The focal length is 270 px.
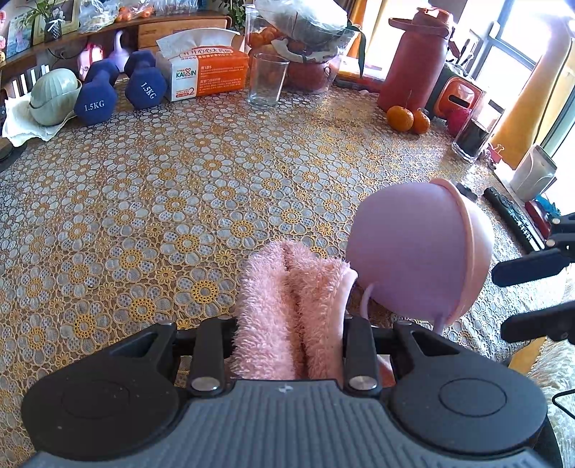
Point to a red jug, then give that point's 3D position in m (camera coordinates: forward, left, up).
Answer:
(413, 61), at (0.390, -0.249, 0.343)

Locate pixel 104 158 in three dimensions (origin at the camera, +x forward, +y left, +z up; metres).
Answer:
(0.250, 0.207, 0.094)

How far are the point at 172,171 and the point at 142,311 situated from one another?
0.500 ft

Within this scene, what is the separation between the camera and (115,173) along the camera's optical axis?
0.240 m

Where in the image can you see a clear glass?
[268, 79]

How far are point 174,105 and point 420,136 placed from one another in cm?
45.6

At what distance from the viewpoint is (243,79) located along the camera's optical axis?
38.7cm

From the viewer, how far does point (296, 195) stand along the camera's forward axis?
272 millimetres

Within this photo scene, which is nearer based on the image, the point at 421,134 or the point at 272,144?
the point at 272,144

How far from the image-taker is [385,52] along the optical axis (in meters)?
1.345

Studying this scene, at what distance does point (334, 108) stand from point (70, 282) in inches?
18.22

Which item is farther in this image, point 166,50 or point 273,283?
point 166,50

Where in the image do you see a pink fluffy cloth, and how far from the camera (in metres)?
[280, 306], 0.106 metres

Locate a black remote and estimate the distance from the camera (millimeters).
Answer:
(514, 220), 344 millimeters

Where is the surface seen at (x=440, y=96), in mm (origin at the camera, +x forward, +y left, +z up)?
(493, -371, 341)

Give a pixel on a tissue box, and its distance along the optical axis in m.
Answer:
(205, 72), 0.334 m

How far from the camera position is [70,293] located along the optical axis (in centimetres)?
15.8

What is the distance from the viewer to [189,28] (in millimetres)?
1074

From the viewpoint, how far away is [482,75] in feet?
6.117

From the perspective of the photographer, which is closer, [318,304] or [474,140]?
[318,304]

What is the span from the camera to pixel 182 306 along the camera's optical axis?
0.179 m

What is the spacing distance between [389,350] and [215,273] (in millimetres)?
145
